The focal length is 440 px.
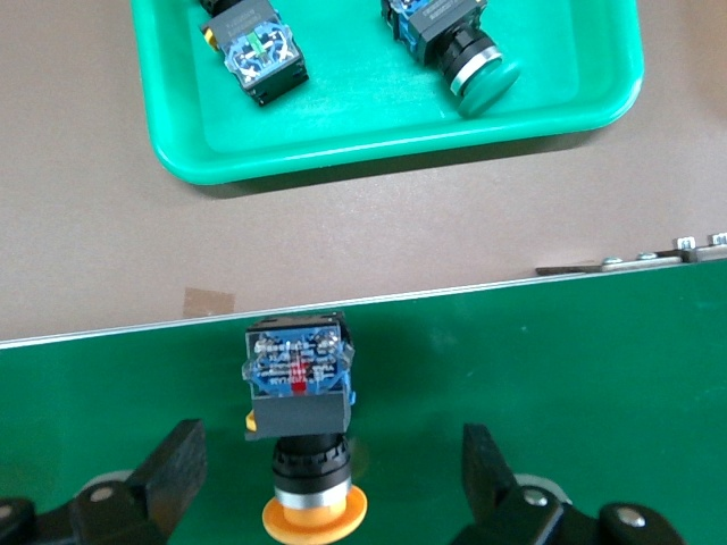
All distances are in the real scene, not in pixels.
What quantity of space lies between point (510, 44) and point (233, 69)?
15.1 centimetres

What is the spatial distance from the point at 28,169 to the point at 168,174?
8.3cm

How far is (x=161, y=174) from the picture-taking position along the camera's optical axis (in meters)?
0.251

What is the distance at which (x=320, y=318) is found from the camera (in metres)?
0.151

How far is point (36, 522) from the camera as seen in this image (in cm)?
10.2

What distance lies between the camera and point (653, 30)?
240mm

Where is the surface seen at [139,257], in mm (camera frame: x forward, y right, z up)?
(252, -131, 10)

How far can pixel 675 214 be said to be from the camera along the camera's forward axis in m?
0.242

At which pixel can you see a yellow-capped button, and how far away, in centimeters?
(298, 392), 14.2 centimeters

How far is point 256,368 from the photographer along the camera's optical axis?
0.468ft

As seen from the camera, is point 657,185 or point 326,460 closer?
point 326,460

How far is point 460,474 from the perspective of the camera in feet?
0.583

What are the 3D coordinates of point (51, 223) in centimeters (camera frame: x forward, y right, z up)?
(25.4, -18.3, 3.0)

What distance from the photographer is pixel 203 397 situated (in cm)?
18.0

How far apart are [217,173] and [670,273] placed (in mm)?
210

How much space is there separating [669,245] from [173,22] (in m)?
0.301

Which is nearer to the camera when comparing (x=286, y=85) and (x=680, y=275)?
(x=680, y=275)

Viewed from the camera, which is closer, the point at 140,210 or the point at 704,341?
the point at 704,341
